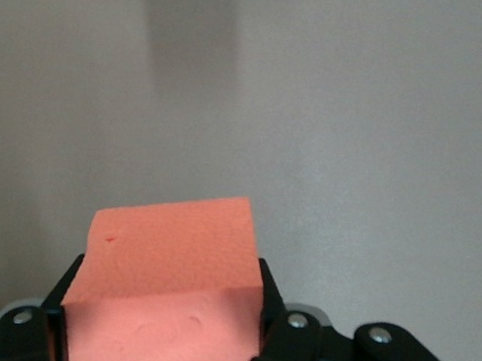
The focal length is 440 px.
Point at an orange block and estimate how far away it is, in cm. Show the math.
Location: (162, 303)
Endpoints: (65, 296), (261, 296)
Apparent span = 261 - 65 = 196 px
Physical span ~ 5.6 cm
Distance = focal length * physical span / apparent span = 440 * 5.6 / 196 = 12.6 cm
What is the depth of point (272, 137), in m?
0.337
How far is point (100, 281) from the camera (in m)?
0.130
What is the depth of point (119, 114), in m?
0.352
